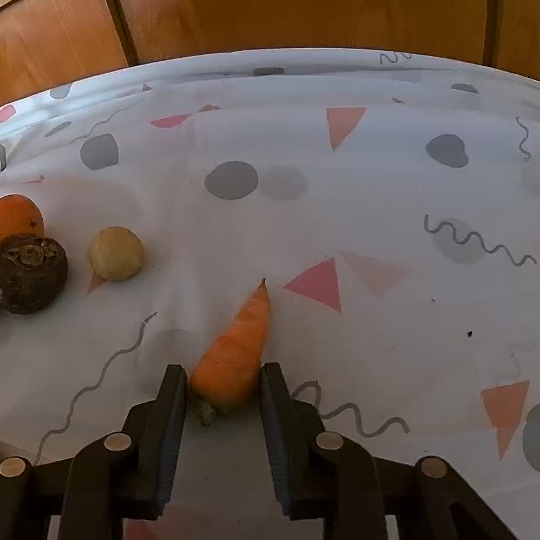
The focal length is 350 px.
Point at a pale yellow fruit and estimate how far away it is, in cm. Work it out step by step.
Location: (116, 251)
Endpoints: (88, 260), (143, 246)
Size in pixels = sqrt((143 - 88)**2 + (260 - 246)**2) = 57 px
True size ~ 2.7 cm
Distance = focal length * true size / size in pixels = 350 * 2.7 / 57 = 16.6 cm
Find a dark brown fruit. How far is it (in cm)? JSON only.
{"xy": [27, 267], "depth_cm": 14.9}
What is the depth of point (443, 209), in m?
0.157
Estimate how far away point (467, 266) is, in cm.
13.4
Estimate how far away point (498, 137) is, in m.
0.162
